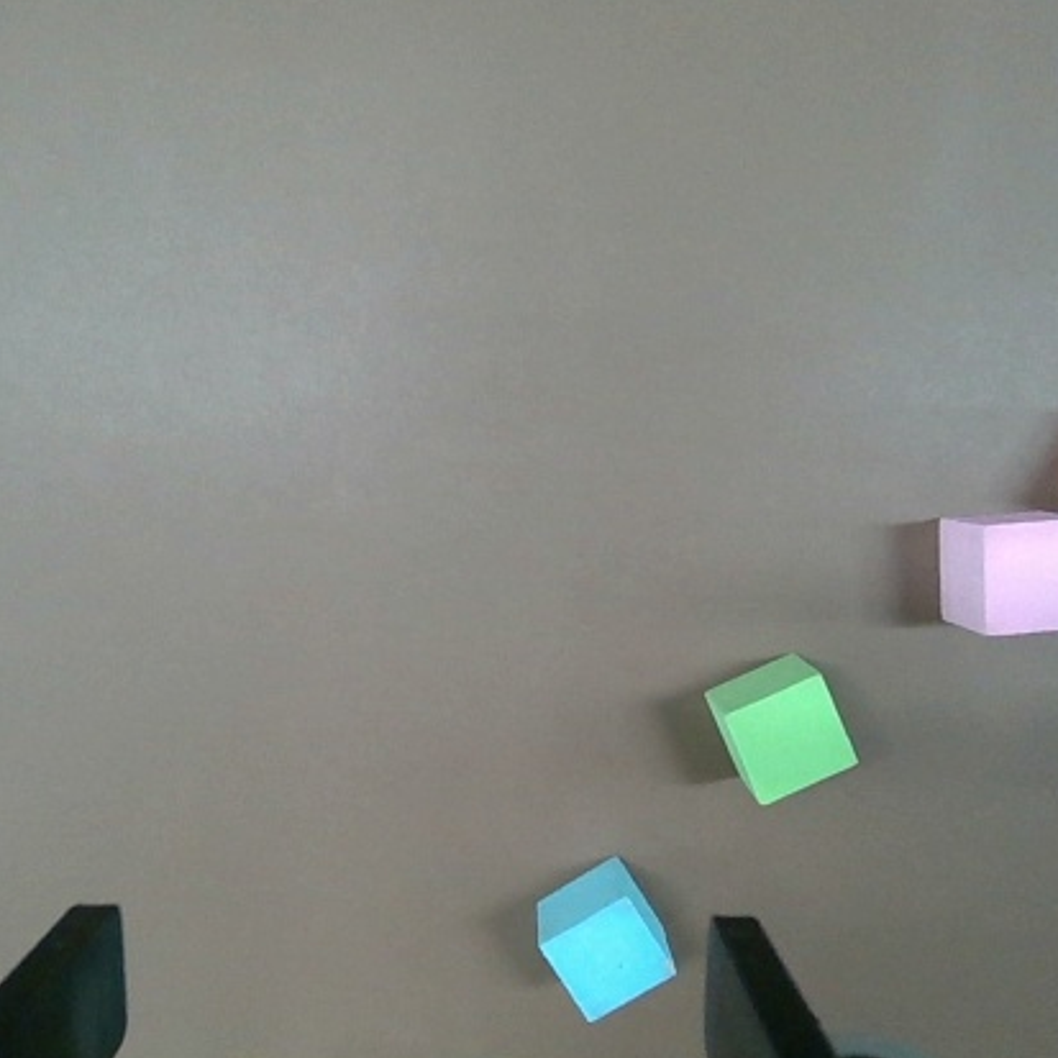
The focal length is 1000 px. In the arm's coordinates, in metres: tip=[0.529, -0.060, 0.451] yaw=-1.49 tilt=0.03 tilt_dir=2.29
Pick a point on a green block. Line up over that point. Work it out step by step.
Green block: at (774, 713)
Where the gripper would land: (484, 610)
Error right in the image ≈ 0.165 m
Error up in the image ≈ -0.055 m
Image right, in the arm's axes = (cos(yaw), sin(yaw)) = (cos(-1.49), sin(-1.49)) = (0.081, -0.997)
Image up, in the arm's axes = (-sin(yaw), cos(yaw)) = (0.997, 0.081)
Move = error right × image right + error up × image up = 0.165 × (0.081, -0.997) + (-0.055) × (0.997, 0.081) = (-0.041, -0.169) m
Target = tip + move = (0.529, -0.060) + (-0.041, -0.169) = (0.488, -0.229) m
Distance to move = √((-0.041)² + (-0.169)²) = 0.174 m
Lined up before the move (within 0.02 m)? 0.174 ≥ 0.02, so no
